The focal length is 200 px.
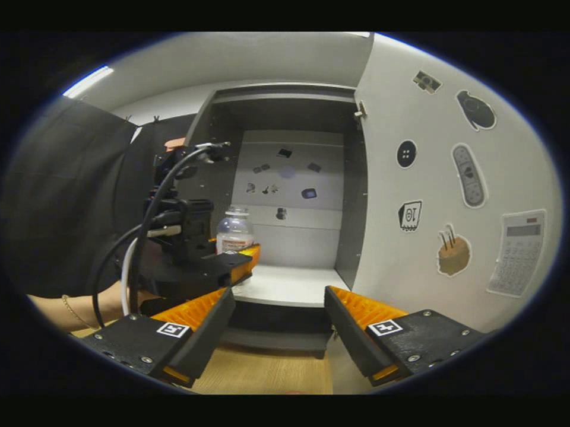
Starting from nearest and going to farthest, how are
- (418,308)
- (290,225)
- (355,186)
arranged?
(418,308) → (355,186) → (290,225)

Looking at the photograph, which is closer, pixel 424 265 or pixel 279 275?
pixel 424 265

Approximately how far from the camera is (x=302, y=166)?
66.3 centimetres

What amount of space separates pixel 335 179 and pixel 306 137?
8.72 inches

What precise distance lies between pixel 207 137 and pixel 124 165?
1.083m

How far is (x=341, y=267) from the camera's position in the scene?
52.5 cm

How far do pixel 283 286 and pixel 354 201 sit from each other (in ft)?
0.995

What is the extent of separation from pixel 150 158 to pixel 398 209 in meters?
1.308

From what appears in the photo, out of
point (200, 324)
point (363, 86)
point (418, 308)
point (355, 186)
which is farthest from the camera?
point (355, 186)

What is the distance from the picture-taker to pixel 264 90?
42.5 centimetres

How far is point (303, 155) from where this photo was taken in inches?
26.30

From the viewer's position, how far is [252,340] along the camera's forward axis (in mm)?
437

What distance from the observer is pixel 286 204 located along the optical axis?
65.1 cm

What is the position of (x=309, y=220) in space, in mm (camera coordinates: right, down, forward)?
(84, 28, 637)

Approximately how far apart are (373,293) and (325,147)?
1.969ft

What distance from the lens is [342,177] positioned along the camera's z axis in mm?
644

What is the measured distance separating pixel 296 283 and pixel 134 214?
1.097 meters

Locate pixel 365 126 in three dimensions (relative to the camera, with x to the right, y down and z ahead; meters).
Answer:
(0.172, -0.211, 0.336)

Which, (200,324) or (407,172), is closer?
(200,324)

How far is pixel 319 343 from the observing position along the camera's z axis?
438 mm

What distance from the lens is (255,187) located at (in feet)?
2.188

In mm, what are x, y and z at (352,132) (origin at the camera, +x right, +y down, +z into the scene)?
(203, -275, 494)

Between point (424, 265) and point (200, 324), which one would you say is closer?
point (200, 324)
